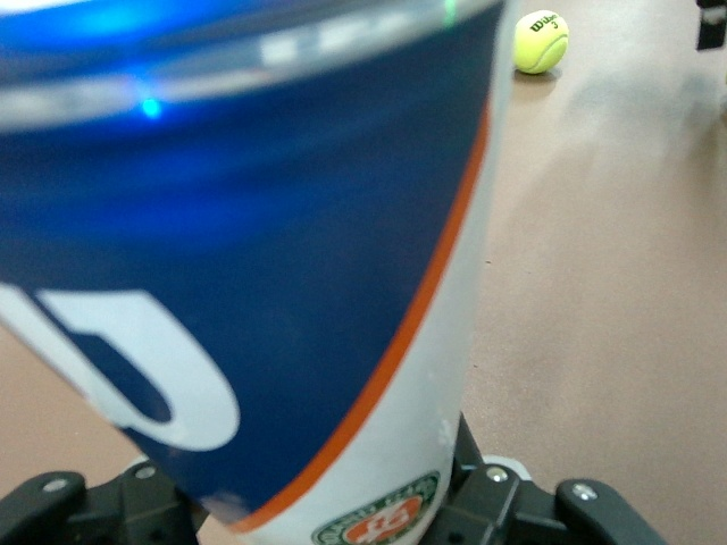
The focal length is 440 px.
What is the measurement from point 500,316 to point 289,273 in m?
0.235

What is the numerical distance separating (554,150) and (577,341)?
228mm

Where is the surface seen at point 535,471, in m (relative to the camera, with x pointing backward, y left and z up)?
(-0.201, -0.078, -0.090)

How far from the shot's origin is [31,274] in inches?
2.12

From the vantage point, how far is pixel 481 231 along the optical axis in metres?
0.086

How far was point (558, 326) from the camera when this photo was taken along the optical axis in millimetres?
262

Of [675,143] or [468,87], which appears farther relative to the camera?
[675,143]

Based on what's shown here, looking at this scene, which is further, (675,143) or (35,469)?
(675,143)

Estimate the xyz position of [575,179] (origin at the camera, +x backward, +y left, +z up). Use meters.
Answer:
(-0.374, -0.178, 0.083)

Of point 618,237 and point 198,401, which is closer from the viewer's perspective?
point 198,401

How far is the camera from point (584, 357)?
0.805 feet

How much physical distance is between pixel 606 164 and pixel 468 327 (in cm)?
38.0

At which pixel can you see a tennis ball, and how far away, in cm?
(541, 41), 50.1 cm

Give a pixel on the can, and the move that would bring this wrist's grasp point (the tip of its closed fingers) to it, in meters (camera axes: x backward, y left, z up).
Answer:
(283, 283), offset (0.107, 0.000, 0.061)

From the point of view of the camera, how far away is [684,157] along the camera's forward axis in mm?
389

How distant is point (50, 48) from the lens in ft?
0.203

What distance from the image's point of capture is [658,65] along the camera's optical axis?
54.8 cm

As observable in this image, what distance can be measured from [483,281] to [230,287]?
0.845 feet

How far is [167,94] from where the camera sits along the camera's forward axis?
0.048 m
